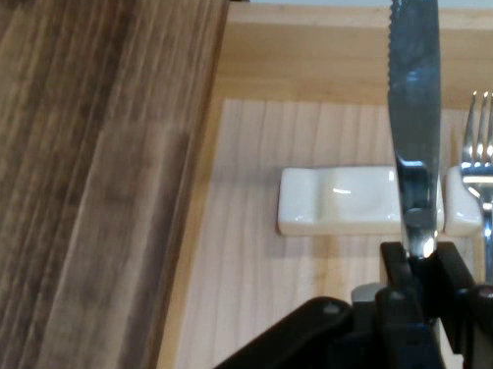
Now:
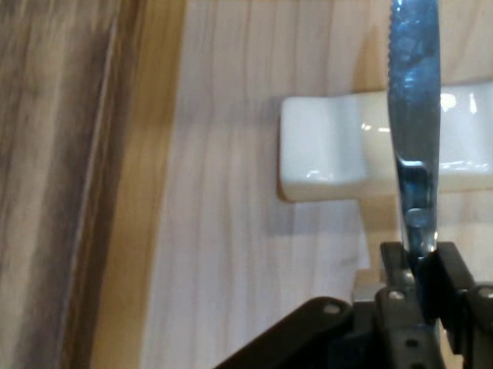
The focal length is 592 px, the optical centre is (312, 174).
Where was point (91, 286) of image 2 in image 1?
[174, 266]
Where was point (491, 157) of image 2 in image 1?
hidden
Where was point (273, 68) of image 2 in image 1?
[278, 148]
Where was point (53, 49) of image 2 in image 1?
[159, 141]
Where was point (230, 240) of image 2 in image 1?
[243, 260]
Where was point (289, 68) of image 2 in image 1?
[288, 148]
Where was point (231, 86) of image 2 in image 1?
[249, 159]
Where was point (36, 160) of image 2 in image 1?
[149, 199]
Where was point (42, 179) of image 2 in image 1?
[152, 209]
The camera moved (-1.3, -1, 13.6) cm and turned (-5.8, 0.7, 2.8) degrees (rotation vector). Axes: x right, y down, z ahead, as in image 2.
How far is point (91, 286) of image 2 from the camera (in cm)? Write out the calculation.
Match in image 1: (174, 266)
Lens distortion: small
With the camera's turn undone = (174, 266) rotated by (5.8, -0.7, -2.8) degrees = (171, 212)
Parallax in x = 171 - 91 = 80 px
Pixels from centre = 171 - 312 = -141 px
Depth = (focal length * move right - pixels from centre * move ahead) / parallax = (592 * (-1.3) - (-141) * 13.6) / 80 = (-769.6 - (-1917.6)) / 80 = 1148 / 80 = 14.3 cm
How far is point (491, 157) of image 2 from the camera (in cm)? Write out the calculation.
Match in image 1: hidden, so can't triangulate
Depth: about 23.5 cm
